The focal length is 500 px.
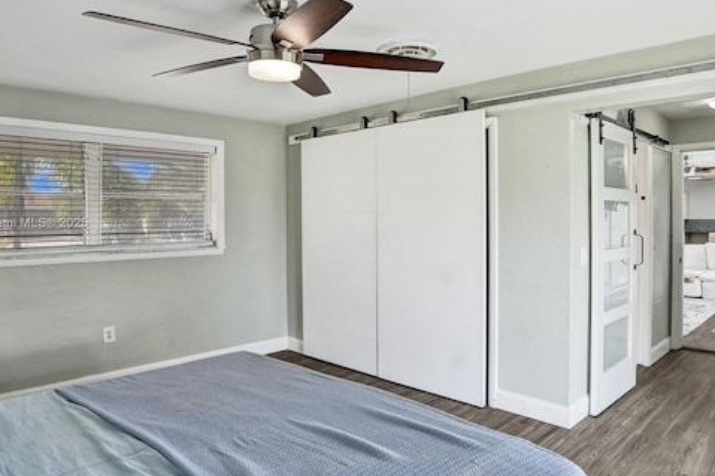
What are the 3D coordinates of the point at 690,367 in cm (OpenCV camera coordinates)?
(302, 118, 443)

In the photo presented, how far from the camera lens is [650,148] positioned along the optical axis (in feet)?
14.5

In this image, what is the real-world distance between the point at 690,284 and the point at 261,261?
6642mm

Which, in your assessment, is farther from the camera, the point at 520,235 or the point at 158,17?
the point at 520,235

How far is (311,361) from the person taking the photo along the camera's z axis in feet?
15.7

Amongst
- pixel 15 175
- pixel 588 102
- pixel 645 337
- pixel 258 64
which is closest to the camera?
pixel 258 64

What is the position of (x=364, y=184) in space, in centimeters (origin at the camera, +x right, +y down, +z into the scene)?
(7, -47, 430)

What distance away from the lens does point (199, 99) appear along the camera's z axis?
408 cm

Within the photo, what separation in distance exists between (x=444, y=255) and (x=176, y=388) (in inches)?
83.0

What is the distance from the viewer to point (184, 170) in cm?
452

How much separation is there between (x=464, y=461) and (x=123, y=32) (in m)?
2.58

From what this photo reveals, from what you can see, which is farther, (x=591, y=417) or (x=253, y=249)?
(x=253, y=249)

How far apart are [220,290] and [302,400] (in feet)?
9.28

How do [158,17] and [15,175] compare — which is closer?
[158,17]

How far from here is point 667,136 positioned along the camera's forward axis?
484 cm

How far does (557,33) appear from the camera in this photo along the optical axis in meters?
2.60

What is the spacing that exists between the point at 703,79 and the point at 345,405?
2.51m

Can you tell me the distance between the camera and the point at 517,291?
343cm

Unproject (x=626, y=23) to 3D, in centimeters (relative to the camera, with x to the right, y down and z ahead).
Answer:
(137, -109, 245)

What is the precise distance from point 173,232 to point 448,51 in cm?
289

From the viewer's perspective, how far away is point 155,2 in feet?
7.41

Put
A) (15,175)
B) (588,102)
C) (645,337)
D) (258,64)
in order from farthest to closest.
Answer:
(645,337) > (15,175) > (588,102) > (258,64)

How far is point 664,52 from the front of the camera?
2.71 meters
